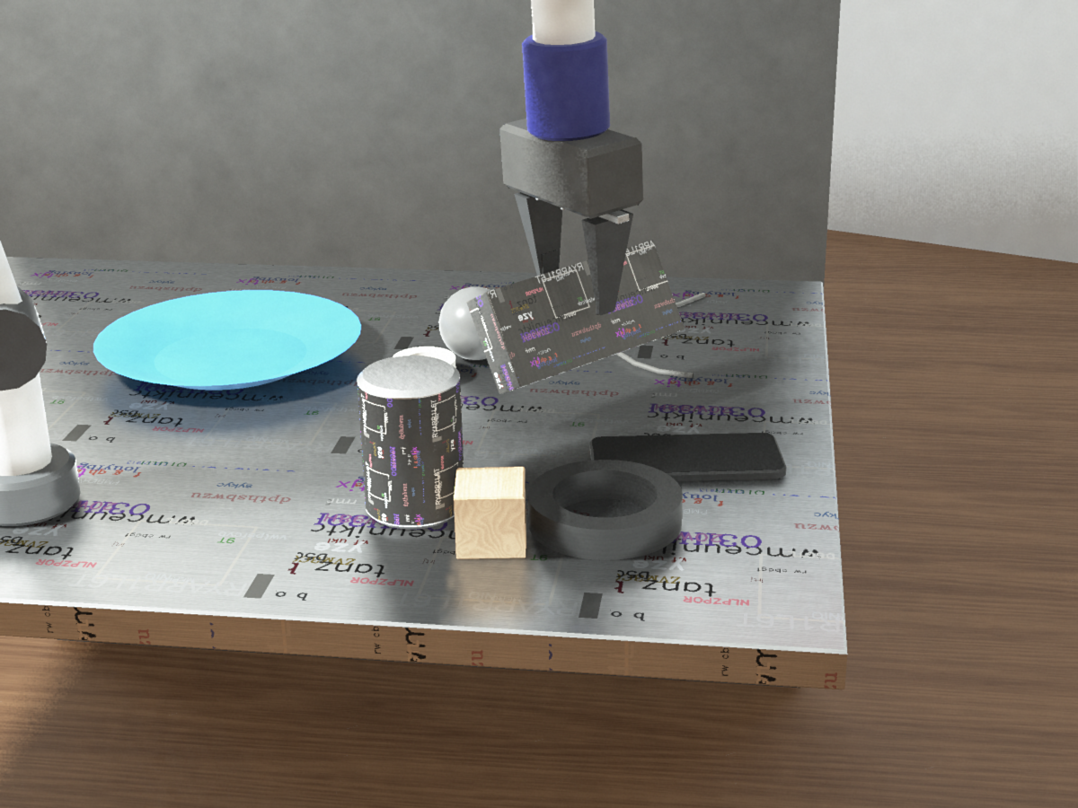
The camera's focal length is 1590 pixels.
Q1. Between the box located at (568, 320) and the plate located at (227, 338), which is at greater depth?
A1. plate

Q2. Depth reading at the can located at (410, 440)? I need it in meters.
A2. 1.12

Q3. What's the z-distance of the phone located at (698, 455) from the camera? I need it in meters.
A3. 1.24

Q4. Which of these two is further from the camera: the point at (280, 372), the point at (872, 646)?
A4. point at (872, 646)

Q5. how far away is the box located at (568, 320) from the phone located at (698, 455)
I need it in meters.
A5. 0.16

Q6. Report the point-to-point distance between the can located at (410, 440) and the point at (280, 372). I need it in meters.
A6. 0.34

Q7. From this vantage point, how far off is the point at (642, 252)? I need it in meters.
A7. 1.34

